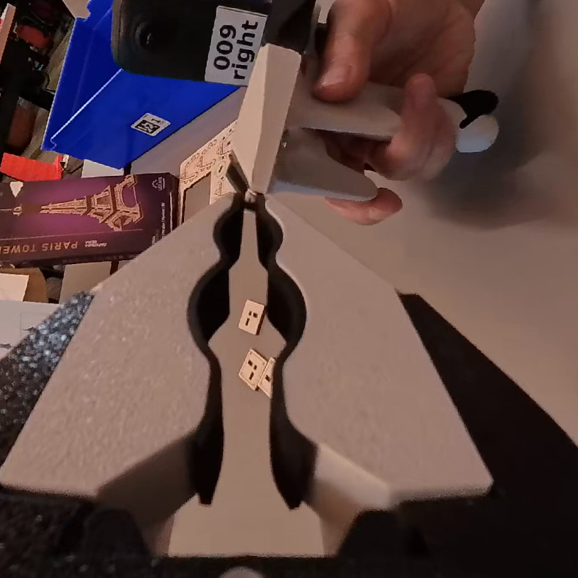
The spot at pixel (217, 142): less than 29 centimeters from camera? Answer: Nope.
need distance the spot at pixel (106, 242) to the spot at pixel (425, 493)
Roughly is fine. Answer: Roughly 46 centimeters.
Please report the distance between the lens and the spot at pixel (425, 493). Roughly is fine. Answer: Roughly 7 centimeters.
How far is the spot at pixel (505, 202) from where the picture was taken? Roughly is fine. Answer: Roughly 26 centimeters.
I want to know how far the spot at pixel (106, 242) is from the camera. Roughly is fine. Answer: Roughly 48 centimeters.
